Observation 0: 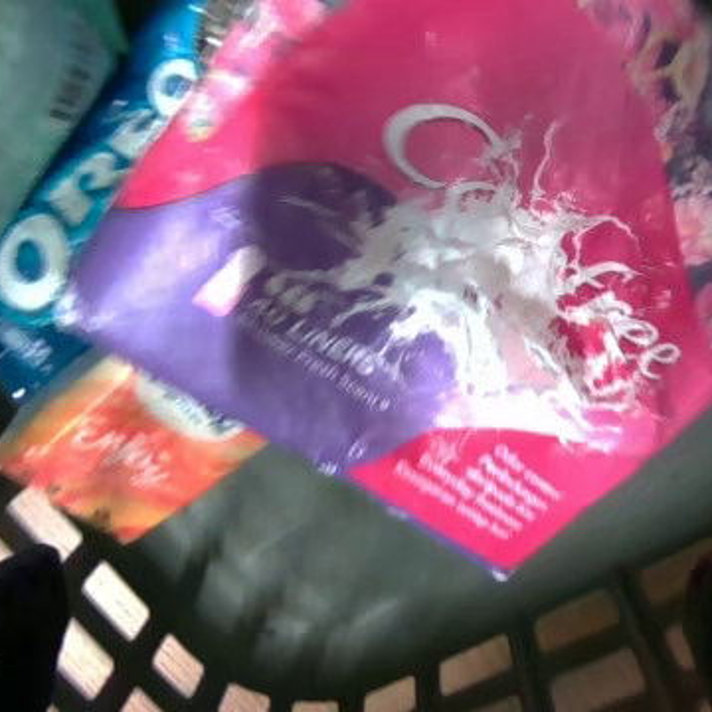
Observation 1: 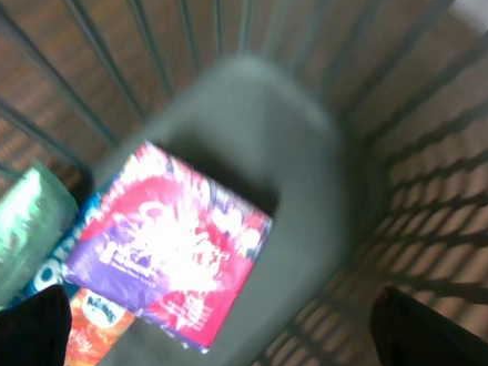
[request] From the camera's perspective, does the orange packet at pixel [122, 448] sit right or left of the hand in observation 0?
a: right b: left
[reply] b
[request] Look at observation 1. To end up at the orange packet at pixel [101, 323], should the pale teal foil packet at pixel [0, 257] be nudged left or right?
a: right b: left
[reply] a
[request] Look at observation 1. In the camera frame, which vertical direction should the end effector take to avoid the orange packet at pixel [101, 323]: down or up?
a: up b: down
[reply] a
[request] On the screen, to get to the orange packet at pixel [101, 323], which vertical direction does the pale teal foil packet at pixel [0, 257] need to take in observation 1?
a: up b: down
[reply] b
